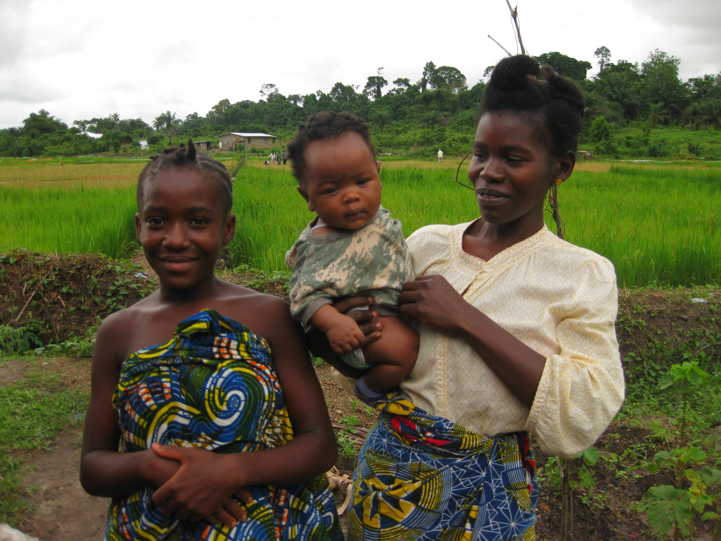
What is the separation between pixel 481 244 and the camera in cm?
143

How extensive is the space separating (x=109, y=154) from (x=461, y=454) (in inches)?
1506

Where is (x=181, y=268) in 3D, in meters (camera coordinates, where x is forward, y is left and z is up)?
(1.24, 0.44, 0.01)

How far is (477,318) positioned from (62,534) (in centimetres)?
173

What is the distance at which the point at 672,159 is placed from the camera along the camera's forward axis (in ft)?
75.4

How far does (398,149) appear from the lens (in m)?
30.2

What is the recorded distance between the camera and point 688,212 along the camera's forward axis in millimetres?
6566

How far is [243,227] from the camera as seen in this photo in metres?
5.78

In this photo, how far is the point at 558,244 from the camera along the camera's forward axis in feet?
4.40

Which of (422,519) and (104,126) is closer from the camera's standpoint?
(422,519)

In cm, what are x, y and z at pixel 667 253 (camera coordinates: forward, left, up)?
(458, -278, 16)

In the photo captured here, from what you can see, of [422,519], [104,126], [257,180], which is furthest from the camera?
[104,126]

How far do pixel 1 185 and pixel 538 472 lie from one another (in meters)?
11.7

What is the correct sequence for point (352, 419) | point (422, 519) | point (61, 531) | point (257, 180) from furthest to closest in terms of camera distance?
point (257, 180)
point (352, 419)
point (61, 531)
point (422, 519)

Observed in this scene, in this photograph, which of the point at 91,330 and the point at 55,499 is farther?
the point at 91,330

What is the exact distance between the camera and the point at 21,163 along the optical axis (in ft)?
66.5

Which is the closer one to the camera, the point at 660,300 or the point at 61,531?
the point at 61,531

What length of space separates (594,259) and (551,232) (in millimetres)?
148

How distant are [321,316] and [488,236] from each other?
545 millimetres

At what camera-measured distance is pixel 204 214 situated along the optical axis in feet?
4.13

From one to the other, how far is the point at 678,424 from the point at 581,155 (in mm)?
17964

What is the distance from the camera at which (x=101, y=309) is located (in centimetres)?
428

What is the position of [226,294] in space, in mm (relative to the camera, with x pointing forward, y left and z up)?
(1350, 357, -63)
